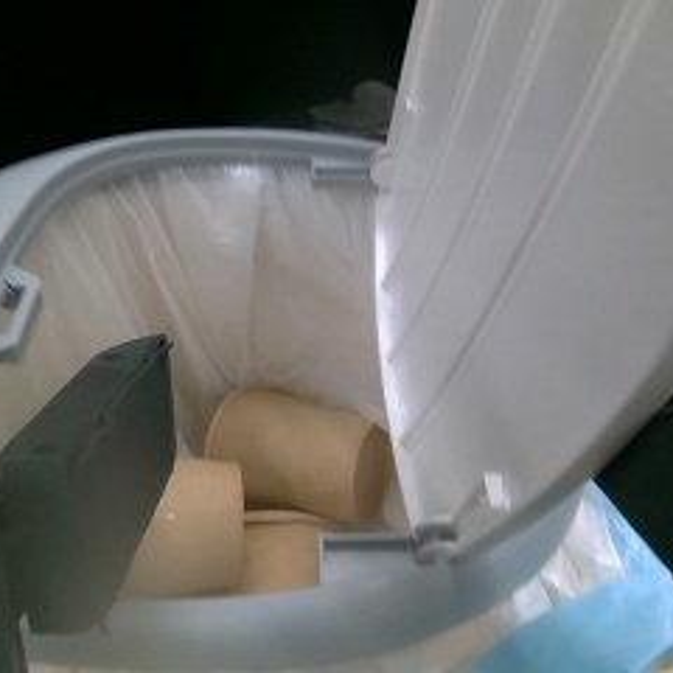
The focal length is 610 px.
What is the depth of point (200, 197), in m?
0.254
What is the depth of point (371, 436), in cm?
30.1
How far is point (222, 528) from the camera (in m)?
0.256
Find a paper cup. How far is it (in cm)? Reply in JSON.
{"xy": [309, 452], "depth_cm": 30.2}
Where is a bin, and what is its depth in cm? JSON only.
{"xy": [379, 312], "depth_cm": 21.8}
